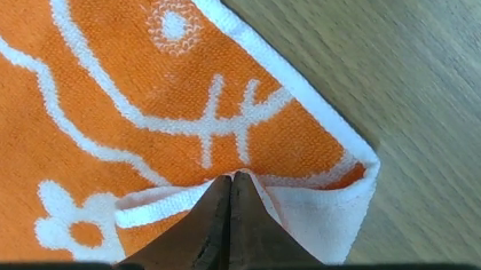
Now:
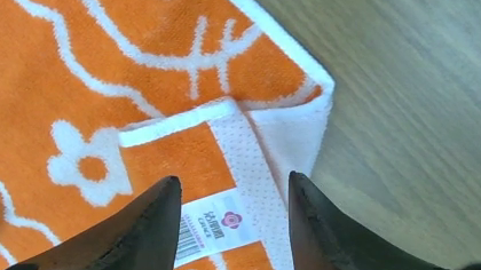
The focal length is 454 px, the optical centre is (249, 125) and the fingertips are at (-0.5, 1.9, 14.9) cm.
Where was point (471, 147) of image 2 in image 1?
out of view
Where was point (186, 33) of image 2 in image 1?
[197, 94]
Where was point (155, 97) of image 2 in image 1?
[159, 163]
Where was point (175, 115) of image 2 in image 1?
[183, 187]
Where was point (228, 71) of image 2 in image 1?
[248, 140]
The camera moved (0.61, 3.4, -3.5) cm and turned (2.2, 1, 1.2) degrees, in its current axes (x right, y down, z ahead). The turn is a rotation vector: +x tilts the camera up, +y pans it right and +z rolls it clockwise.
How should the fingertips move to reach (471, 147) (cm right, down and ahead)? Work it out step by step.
Same point in image 1: out of view, so can't triangulate
Depth by eye ≈ 18.9 cm
Right of the camera = (x - centre x) * depth / focal length = (471 - 249) * 18.9 / 454 = 9.2 cm
Down from the camera = (y - centre y) * depth / focal length = (147 - 125) * 18.9 / 454 = 0.9 cm
Offset = (right, down, depth) - fingertips = (9.2, 0.9, 18.9) - (-0.5, 1.9, 14.9) = (9.7, -1.0, 4.0) cm
Would closing now pinch that exact spot? no
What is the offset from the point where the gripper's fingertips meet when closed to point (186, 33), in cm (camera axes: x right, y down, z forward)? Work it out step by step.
Same point in image 1: (197, 94)
Lens distortion: small
With the camera's turn undone = (197, 94) rotated by (-2.2, -1, -1.2) degrees = (189, 113)
Disparity in y = 113 - 33 = 80 px
Pixels from centre = 113 - 125 = -12 px
Depth = (focal length * move down - pixels from centre * move ahead) / disparity = (454 * 3.4 - (-12) * (-3.5)) / 80 = (1543.6 - 42) / 80 = 1501.6 / 80 = 18.8 cm
Right of the camera = (x - centre x) * depth / focal length = (186 - 249) * 18.8 / 454 = -2.6 cm
Down from the camera = (y - centre y) * depth / focal length = (33 - 125) * 18.8 / 454 = -3.8 cm
Offset = (right, down, depth) - fingertips = (-2.6, -3.8, 18.8) - (-0.5, 1.9, 14.9) = (-2.1, -5.7, 3.9) cm
Would closing now pinch that exact spot? no
